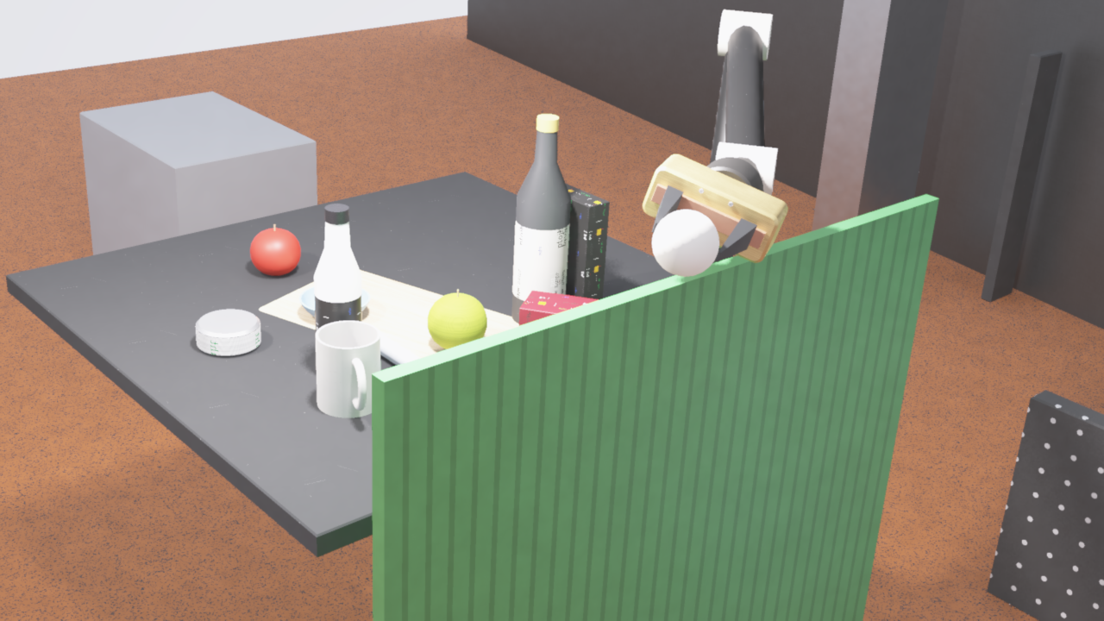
Is the ball located at (686, 242) set back farther from the camera than the can located at (228, 333)? Return a boolean.
Answer:
false
The spot at pixel (587, 216) is it farther from camera than the mug located at (347, 367)? Return a boolean.
Answer:
true
Camera distance of the spot at pixel (582, 185)?
Answer:
approx. 5.09 m
The bottle located at (542, 222) is how far from the camera?
Answer:
approx. 1.87 m
